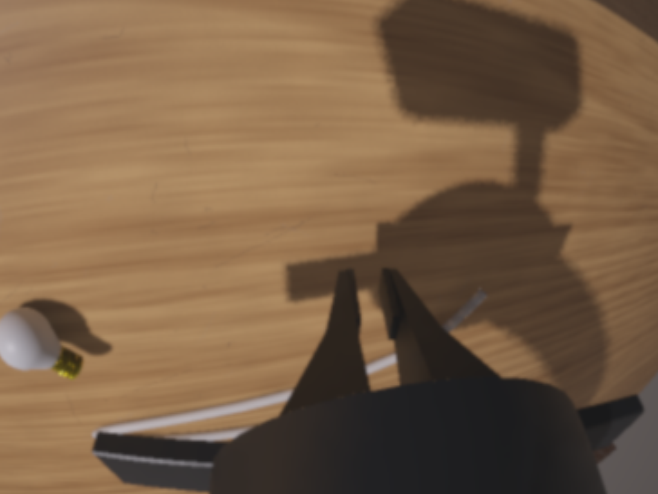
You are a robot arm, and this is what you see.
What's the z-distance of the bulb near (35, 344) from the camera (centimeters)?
Approximately 11.7 cm

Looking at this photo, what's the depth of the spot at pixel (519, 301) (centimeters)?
Approximately 25.3 cm

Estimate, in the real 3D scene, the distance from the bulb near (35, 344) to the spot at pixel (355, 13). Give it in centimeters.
Approximately 15.9 cm

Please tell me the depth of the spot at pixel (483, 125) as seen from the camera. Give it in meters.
Approximately 0.157 m

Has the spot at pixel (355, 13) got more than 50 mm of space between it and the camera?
Yes

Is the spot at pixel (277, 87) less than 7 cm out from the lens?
No

